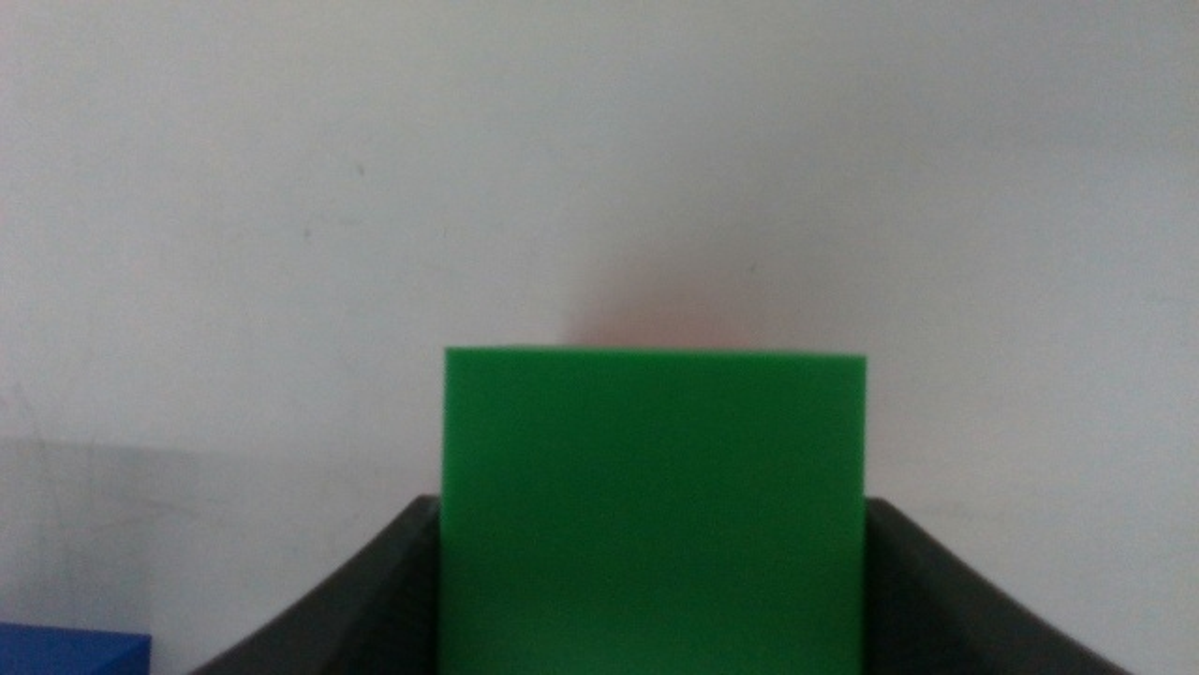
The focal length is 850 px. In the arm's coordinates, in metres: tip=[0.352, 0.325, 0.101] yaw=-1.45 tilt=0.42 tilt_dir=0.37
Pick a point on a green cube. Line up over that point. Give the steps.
Green cube: pixel (654, 507)
Where the gripper would land: (647, 561)
Offset right in the image ≈ 0.002 m
Offset up in the image ≈ 0.009 m
Image right, in the arm's axes = (cos(yaw), sin(yaw)) = (cos(-1.45), sin(-1.45)) = (0.121, -0.993)
Image up, in the arm's axes = (-sin(yaw), cos(yaw)) = (0.993, 0.121)
Move = offset right × image right + offset up × image up = 0.002 × (0.121, -0.993) + 0.009 × (0.993, 0.121) = (0.009, -0.001) m
Goal = tip + move = (0.352, 0.325) + (0.009, -0.001) = (0.361, 0.324) m
Length of the move = √(0.009² + (-0.001)²) = 0.009 m
Lined up before the move (within 0.02 m)? 0.009 < 0.02, so yes
